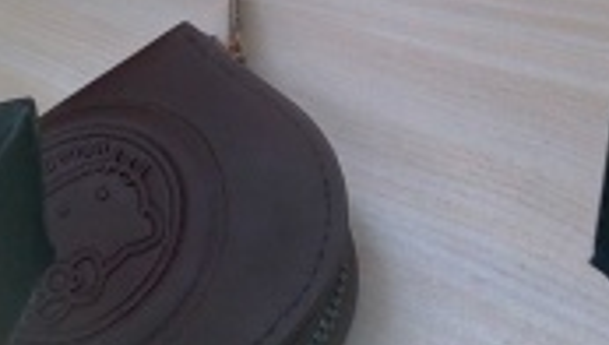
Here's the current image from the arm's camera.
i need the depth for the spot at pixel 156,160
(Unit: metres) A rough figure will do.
0.16 m.

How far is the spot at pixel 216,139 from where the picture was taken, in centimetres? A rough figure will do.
16 cm.

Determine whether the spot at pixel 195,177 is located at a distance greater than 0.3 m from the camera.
No.

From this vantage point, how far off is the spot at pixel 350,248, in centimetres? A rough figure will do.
15 cm.

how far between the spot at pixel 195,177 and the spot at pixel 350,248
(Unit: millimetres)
34 mm.

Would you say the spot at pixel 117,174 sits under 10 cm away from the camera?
No.

